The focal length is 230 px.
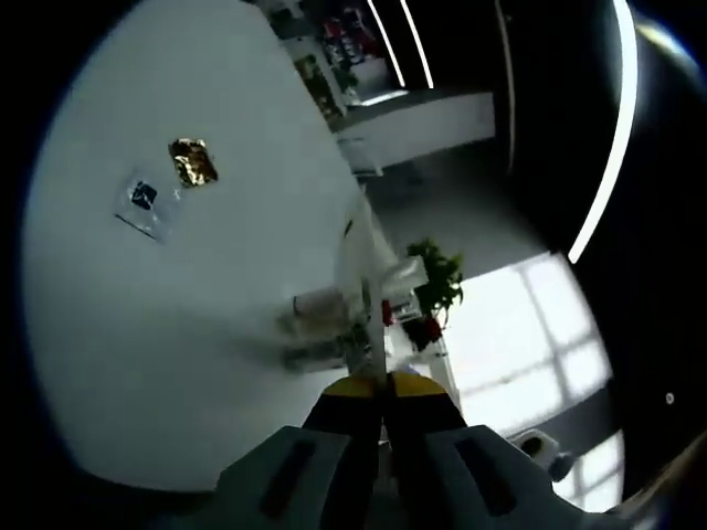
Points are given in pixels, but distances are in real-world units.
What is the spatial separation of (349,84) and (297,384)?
169.48 inches

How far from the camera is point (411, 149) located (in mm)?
2574

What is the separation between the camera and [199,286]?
0.542 ft

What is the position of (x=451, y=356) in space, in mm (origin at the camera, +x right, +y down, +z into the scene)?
(720, 814, 2083)

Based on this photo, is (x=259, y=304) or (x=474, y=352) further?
(x=474, y=352)

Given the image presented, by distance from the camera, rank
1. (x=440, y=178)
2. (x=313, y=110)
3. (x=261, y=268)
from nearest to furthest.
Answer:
(x=261, y=268) < (x=313, y=110) < (x=440, y=178)

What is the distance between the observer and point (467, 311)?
2220 mm

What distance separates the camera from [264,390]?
0.200 metres

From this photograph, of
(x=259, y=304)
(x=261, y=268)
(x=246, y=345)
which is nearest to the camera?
(x=246, y=345)

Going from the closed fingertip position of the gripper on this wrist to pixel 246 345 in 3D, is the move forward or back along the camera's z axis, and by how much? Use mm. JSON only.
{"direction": "forward", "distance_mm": 78}

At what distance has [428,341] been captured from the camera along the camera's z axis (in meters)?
1.429

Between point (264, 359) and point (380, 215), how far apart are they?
2.945 m

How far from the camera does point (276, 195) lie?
1.150 ft

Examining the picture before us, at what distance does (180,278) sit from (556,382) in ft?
8.486

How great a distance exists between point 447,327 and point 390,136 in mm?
2199

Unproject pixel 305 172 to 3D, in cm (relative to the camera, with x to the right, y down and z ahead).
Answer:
(-17.0, -23.6, 50.4)

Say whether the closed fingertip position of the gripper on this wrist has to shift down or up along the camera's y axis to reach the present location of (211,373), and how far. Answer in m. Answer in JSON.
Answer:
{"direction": "down", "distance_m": 0.035}

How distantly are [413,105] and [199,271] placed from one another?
271.9 centimetres

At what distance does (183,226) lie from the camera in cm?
15.9

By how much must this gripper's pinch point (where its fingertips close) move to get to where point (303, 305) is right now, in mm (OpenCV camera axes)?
(-82, -12, 135)

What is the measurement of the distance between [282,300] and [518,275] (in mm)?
2517

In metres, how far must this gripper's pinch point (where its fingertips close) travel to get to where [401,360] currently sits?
0.798

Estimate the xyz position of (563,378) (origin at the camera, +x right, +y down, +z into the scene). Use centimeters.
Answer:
(181.5, 103.1, 154.4)

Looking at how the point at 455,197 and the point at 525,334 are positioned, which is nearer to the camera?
the point at 525,334

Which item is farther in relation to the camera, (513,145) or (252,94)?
(513,145)

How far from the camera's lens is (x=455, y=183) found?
2.901 m

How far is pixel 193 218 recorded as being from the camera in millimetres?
174
